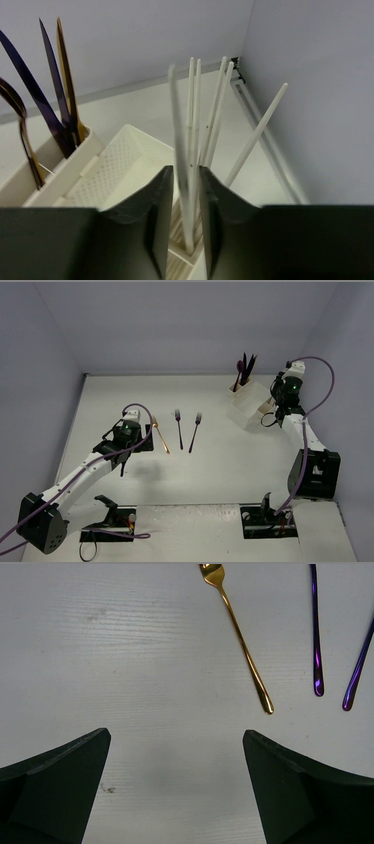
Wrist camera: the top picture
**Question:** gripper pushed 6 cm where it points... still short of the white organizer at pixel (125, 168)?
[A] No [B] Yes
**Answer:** [B]

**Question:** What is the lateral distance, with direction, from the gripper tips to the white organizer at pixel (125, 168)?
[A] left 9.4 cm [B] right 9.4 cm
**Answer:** [A]

